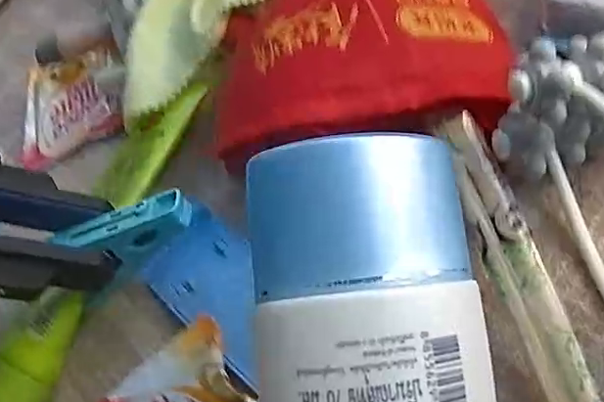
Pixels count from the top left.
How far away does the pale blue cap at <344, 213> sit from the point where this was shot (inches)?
4.3 inches.

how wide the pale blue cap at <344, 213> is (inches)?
1.1 inches.

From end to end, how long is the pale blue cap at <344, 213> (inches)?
1.7 inches.

